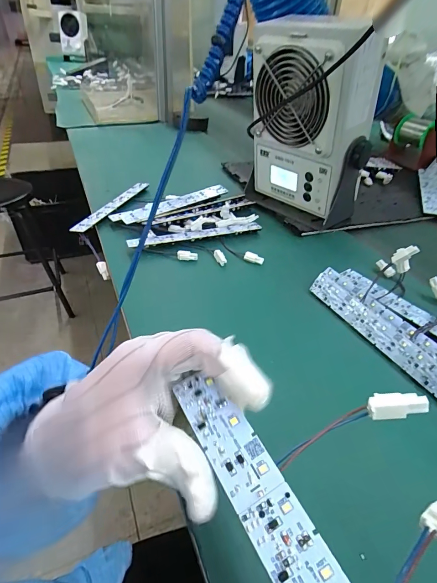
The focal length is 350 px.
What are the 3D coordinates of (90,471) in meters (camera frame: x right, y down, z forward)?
(-0.059, 0.083, 0.160)

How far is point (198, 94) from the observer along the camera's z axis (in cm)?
22.5

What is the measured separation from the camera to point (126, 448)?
0.159 m

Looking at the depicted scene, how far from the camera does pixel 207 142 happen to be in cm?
102.0

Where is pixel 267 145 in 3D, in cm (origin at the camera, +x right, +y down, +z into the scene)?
(7.7, -22.9, 54.6)

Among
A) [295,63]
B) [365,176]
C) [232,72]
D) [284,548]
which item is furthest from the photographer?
[232,72]

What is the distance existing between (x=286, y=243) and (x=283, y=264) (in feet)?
0.196

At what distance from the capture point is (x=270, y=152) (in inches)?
21.64

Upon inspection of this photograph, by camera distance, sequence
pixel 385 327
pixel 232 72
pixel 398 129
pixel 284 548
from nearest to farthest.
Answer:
pixel 284 548 < pixel 385 327 < pixel 398 129 < pixel 232 72

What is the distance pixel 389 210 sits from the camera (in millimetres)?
636

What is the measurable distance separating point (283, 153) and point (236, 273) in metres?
0.219

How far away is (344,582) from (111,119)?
125.0 cm

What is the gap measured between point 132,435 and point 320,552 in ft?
0.295

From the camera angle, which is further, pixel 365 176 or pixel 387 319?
pixel 365 176

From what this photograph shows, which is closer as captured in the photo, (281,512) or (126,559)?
(281,512)

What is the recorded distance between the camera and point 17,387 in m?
0.216

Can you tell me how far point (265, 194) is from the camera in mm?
608

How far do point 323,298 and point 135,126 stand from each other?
0.919 m

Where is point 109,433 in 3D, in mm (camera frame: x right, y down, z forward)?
(-51, 66, 161)

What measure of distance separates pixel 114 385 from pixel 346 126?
1.448 ft

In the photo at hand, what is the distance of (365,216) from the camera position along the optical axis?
1.957 feet

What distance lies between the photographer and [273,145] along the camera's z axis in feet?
1.766

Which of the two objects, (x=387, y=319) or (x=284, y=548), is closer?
(x=284, y=548)
